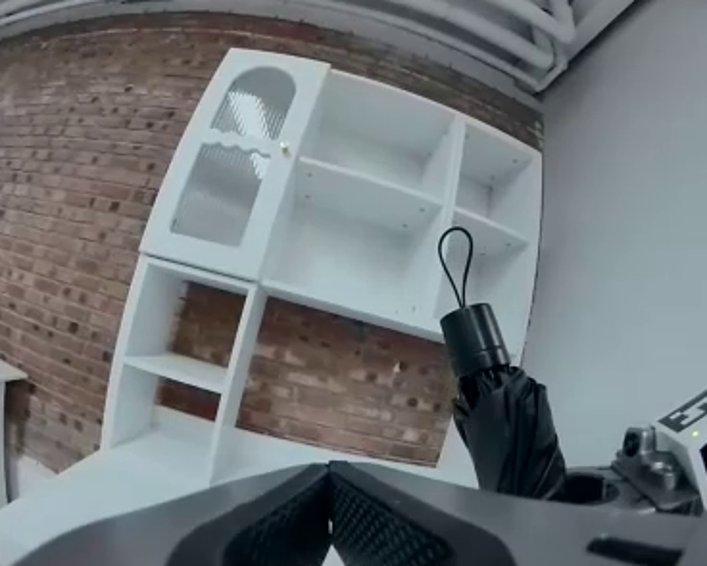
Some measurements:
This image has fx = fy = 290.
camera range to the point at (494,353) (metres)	0.183
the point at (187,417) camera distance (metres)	0.712
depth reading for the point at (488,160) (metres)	0.893
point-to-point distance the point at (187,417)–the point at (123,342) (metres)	0.328
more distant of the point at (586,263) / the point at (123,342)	point at (586,263)
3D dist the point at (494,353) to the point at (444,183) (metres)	0.664
